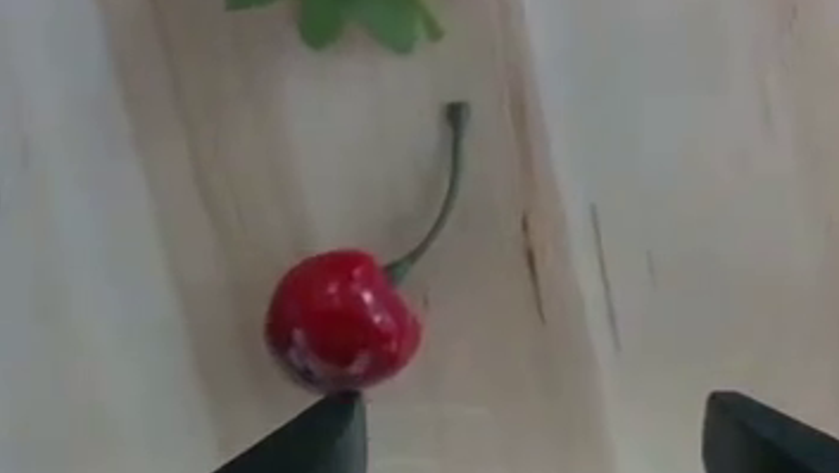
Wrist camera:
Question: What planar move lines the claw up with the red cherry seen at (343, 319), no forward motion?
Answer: 3.4 centimeters to the left, 0.6 centimeters up

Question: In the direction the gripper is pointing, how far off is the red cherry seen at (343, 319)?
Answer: 2.6 centimeters

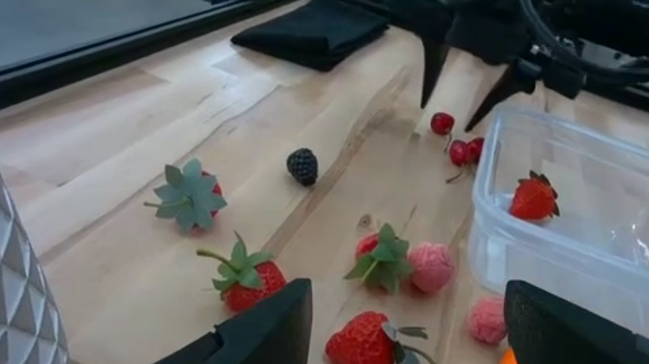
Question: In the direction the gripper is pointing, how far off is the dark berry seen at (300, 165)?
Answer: 21.1 centimeters

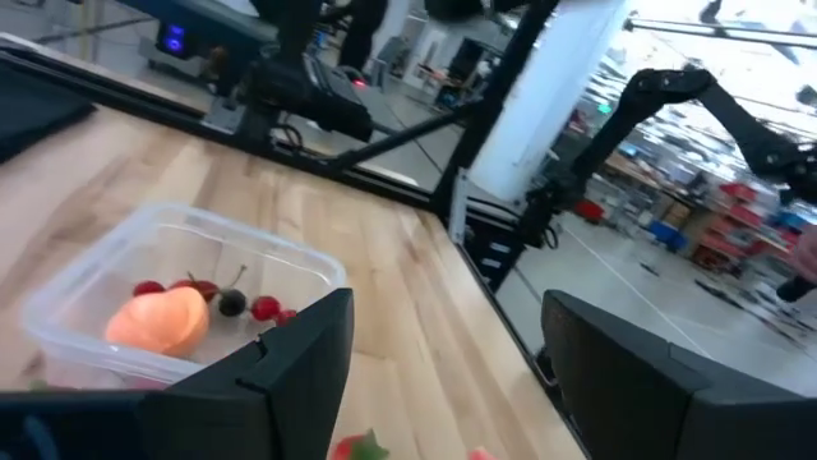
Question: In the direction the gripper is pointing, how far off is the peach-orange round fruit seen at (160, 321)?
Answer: 13.0 centimeters

